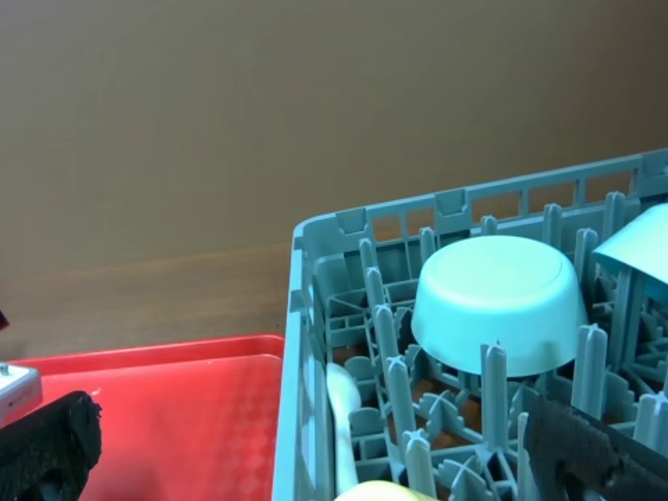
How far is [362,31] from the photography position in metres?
0.53

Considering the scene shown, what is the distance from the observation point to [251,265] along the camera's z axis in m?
0.60

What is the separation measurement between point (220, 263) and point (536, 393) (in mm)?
441

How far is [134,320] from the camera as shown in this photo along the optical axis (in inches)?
20.81

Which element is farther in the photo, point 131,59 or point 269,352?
point 131,59

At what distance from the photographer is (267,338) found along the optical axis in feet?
1.39

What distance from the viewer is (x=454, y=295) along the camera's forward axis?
0.29 meters

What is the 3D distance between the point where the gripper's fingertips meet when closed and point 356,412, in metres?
0.21

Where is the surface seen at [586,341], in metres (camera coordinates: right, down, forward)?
(0.132, 0.048, 0.241)

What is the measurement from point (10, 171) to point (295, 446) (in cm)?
67.0

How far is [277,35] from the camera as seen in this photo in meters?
0.54

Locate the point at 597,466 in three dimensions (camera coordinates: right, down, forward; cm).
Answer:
(4.3, 3.5, 7.5)

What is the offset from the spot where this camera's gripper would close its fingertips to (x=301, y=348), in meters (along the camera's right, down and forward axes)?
(-0.014, 0.022, 0.167)

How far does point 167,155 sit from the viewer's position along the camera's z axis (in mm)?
610

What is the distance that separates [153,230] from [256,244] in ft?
0.52

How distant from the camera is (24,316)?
23.32 inches

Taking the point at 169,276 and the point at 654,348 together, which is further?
the point at 169,276

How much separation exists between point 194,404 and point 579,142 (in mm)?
531

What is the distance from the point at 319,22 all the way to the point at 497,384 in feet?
1.48

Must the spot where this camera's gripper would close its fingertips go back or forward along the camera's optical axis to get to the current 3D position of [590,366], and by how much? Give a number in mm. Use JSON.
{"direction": "forward", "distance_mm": 150}

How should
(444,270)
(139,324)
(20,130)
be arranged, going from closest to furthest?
(444,270)
(139,324)
(20,130)

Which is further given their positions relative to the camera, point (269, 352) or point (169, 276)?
point (169, 276)

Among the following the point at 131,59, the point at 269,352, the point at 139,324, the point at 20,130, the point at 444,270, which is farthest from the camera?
the point at 20,130

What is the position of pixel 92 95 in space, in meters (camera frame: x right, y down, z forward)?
(-0.321, -0.206, 0.581)

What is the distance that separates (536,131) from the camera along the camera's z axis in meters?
0.56

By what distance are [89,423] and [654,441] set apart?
0.747 ft

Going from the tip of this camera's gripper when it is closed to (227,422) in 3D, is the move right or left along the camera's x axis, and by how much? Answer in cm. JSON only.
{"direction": "left", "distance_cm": 7.9}
